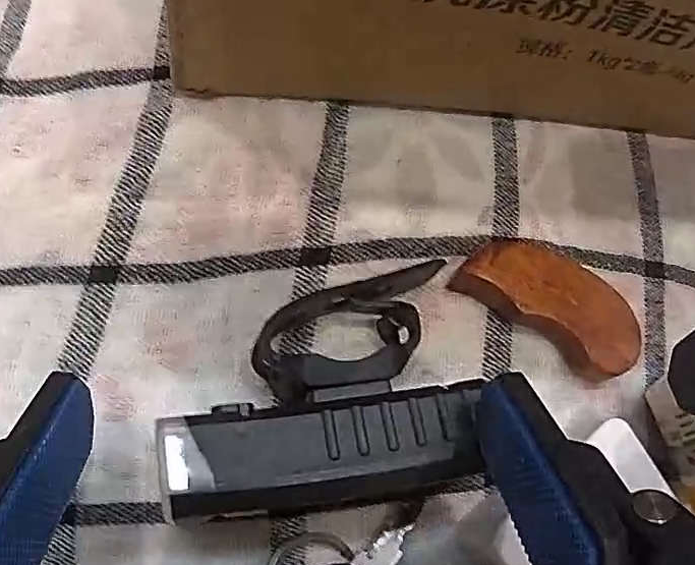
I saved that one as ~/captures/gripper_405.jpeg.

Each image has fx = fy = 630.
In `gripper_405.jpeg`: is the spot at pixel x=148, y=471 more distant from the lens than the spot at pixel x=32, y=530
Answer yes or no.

yes

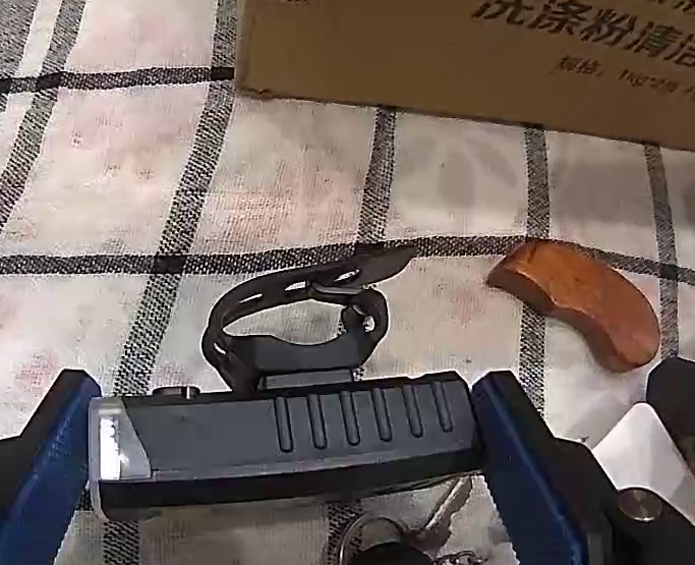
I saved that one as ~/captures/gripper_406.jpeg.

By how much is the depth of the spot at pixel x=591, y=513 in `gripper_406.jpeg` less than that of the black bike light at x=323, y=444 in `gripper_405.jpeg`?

3.9 centimeters

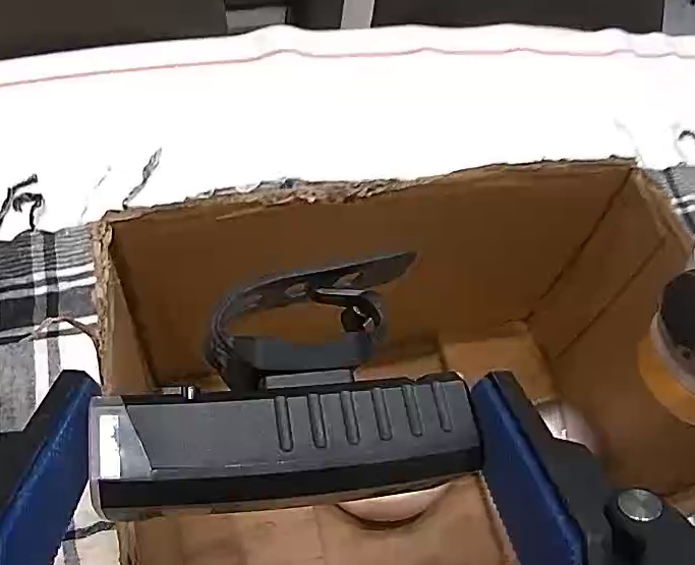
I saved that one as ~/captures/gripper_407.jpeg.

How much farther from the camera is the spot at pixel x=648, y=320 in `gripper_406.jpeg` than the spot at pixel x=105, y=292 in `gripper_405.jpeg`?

2.7 centimeters

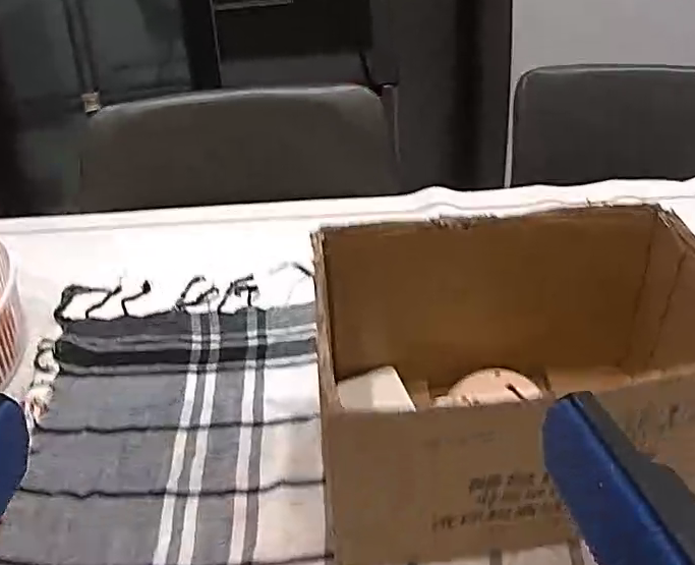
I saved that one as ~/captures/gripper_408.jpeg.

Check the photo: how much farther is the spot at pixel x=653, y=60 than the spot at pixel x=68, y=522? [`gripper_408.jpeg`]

~107.4 centimeters

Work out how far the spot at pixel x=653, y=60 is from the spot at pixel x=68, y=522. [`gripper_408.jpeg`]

~164.5 centimeters

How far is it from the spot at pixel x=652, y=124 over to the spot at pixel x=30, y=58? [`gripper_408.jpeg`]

~152.6 centimeters

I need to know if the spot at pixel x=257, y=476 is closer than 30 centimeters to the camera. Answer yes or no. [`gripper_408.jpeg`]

no

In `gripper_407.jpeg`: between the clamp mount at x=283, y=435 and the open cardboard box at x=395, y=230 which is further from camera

the open cardboard box

